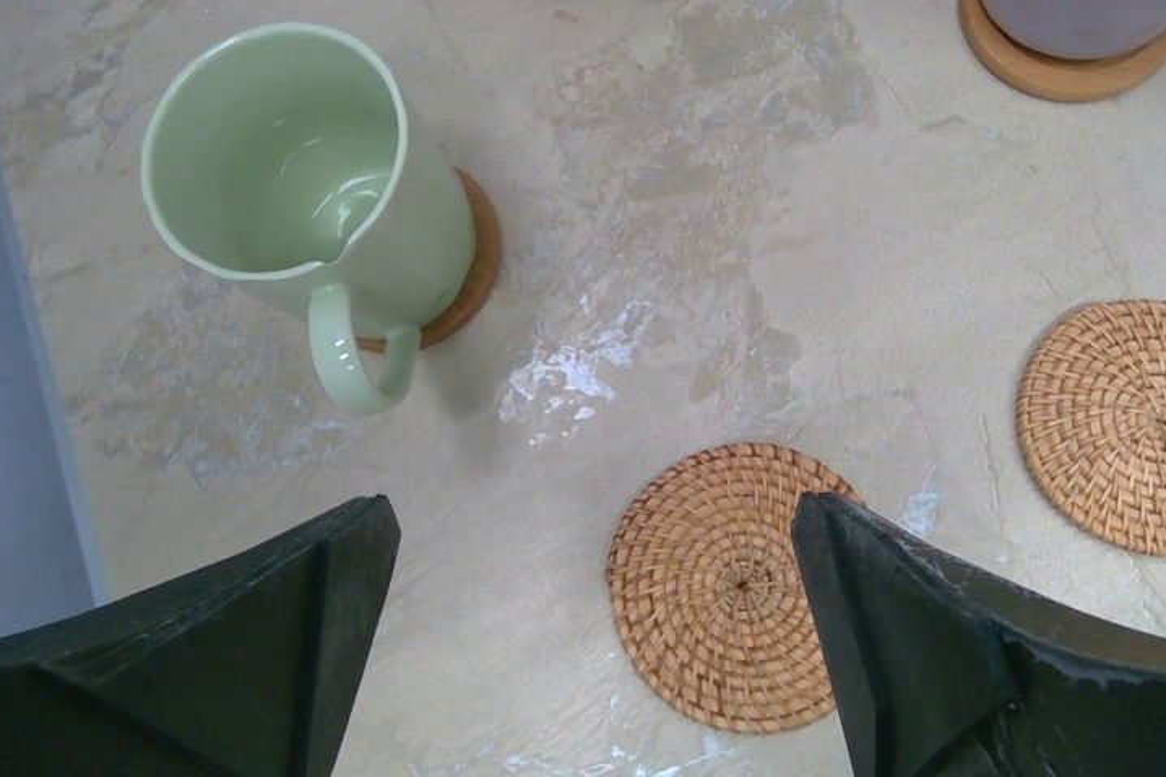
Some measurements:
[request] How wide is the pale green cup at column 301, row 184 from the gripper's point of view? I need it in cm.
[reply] 7.5
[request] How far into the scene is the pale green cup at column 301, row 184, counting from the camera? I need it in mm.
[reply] 275
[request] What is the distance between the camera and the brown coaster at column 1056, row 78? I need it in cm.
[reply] 28.5
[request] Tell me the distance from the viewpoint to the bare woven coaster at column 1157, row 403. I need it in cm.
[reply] 25.9
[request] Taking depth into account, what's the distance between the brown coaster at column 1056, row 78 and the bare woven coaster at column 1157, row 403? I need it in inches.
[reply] 5.4
